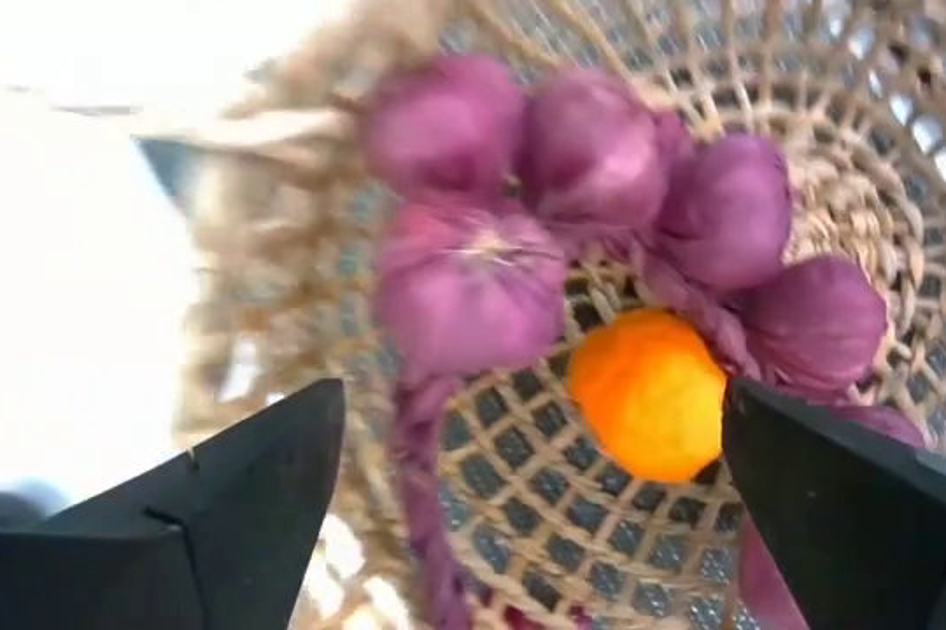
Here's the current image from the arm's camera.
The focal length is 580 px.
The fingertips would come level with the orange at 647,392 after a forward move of 74 mm.
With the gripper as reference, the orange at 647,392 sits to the right.
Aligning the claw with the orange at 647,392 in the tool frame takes 41 mm to the right and 36 mm down.
